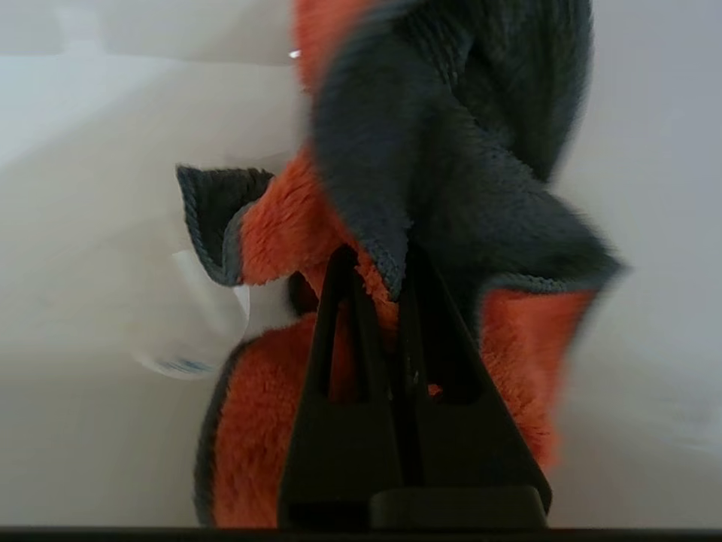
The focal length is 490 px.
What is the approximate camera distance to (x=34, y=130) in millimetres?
163

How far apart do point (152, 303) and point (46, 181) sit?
0.056m

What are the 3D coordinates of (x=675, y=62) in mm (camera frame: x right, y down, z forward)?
(99, -66, 159)

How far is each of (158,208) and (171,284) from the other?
0.093ft

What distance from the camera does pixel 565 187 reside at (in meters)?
0.172

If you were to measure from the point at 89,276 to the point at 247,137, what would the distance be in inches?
3.09

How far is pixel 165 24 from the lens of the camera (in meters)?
0.159

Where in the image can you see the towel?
(425, 189)

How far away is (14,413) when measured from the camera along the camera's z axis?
6.96 inches

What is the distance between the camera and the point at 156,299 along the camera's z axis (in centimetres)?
17.9

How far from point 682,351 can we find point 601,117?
0.294ft

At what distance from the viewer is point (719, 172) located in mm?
168

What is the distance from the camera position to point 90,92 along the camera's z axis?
0.534 ft

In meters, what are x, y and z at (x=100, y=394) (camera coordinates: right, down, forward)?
(-0.099, 0.047, 0.179)

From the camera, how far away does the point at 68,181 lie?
169 mm
